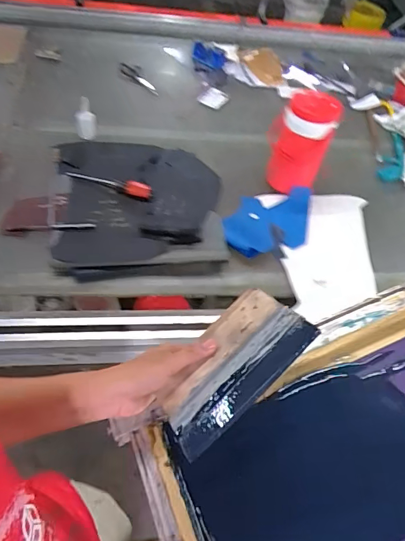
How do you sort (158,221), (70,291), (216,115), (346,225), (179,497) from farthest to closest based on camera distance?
1. (216,115)
2. (346,225)
3. (158,221)
4. (70,291)
5. (179,497)

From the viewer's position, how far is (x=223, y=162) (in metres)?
1.248

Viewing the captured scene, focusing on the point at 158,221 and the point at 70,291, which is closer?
the point at 70,291

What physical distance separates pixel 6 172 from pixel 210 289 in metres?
0.575

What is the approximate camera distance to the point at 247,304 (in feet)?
1.672

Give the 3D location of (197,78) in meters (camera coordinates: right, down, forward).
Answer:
(-0.015, -0.639, 1.413)

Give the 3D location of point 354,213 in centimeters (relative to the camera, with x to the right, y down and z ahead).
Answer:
(40.9, -15.3, 113.6)

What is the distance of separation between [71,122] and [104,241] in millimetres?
405

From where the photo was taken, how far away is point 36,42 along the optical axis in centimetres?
137.8

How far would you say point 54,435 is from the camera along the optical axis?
1514mm

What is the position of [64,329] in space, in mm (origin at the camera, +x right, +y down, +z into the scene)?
(-262, 111, 800)

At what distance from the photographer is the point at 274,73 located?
153.5 cm

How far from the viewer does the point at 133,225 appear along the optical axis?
1009 mm

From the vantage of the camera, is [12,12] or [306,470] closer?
[306,470]

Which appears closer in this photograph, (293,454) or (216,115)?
(293,454)

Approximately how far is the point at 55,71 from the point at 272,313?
4.039ft

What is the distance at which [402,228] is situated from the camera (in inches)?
44.70

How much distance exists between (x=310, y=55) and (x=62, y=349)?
1.499 m

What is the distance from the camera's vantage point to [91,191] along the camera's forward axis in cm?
104.5

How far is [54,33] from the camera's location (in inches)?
53.74

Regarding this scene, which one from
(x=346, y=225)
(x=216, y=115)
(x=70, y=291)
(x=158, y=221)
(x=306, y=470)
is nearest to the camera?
(x=306, y=470)

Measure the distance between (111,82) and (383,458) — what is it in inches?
50.09

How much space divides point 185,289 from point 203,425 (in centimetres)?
51.7
